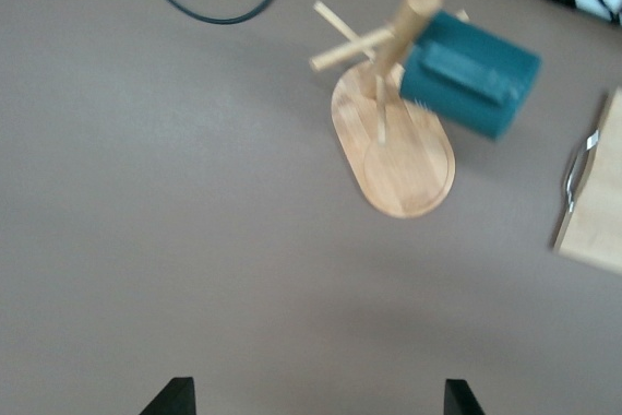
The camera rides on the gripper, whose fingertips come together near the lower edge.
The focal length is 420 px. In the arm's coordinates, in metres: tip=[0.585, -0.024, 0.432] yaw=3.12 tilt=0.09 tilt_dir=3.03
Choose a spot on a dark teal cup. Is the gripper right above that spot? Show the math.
Dark teal cup: at (467, 75)
Spot straight below the gripper: (310, 258)
Offset right in the image ≈ 0.125 m
Offset up in the image ≈ 0.174 m
Image right, in the arm's axes = (cos(yaw), sin(yaw)) = (cos(3.12), sin(3.12)) = (-1.000, 0.022)
Image up, in the arm's axes = (-sin(yaw), cos(yaw)) = (-0.022, -1.000)
Move = offset right × image right + offset up × image up = 0.125 × (-1.000, 0.022) + 0.174 × (-0.022, -1.000) = (-0.129, -0.171) m
Target = tip + move = (0.585, -0.024) + (-0.129, -0.171) = (0.456, -0.195) m
Length of the move = √((-0.129)² + (-0.171)²) = 0.214 m
Lined up (within 0.02 m)? 0.214 ≥ 0.02, so no
